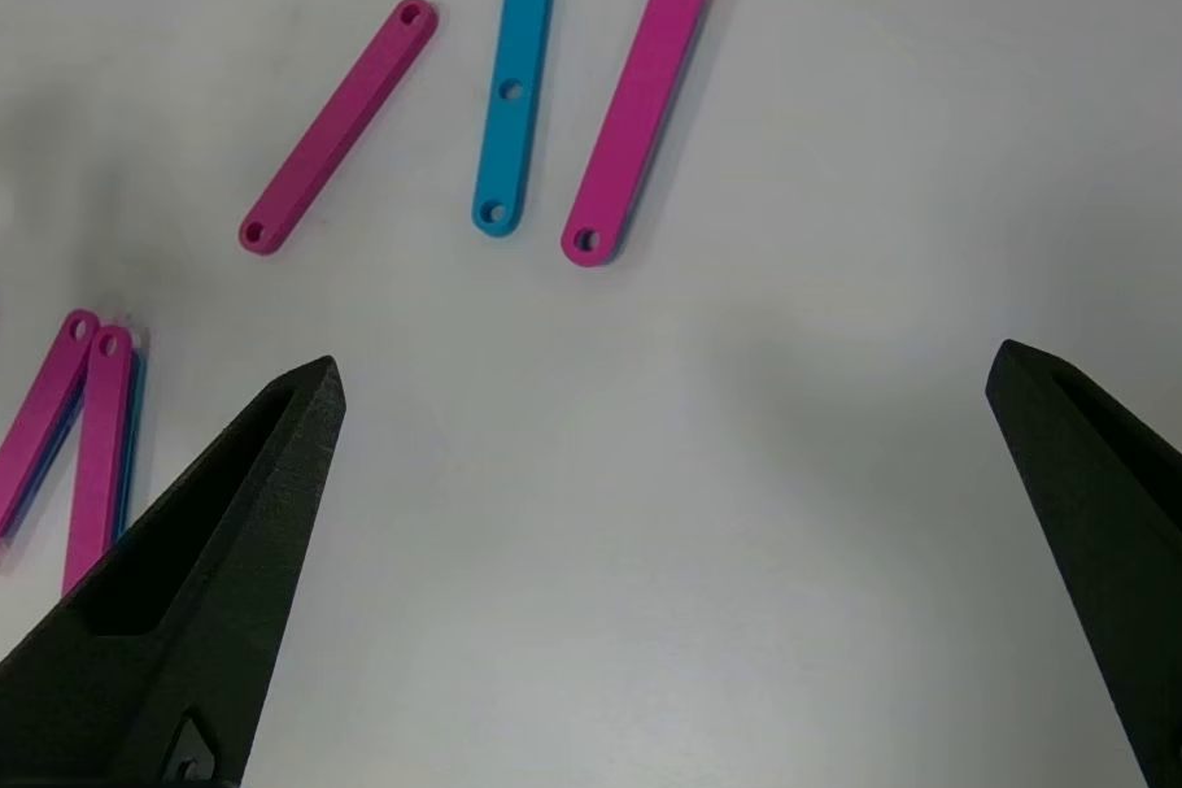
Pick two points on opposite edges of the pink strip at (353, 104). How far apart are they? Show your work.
Real span ≈ 12.8 cm
Opposite edges: (249, 250), (427, 2)
Apparent span = √((427 − 249)² + (250 − 2)²) = 305 px
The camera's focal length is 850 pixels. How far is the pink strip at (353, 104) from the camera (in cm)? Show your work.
Distance from the camera = focal length × real span ÷ apparent span = 850 × 12.8 ÷ 305 = 35.7 cm
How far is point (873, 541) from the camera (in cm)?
27.4
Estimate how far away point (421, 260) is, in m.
0.340
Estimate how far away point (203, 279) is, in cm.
37.0
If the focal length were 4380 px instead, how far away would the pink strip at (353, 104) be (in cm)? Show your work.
Distance from the camera = focal length × real span ÷ apparent span = 4380 × 12.8 ÷ 305 = 183.8 cm
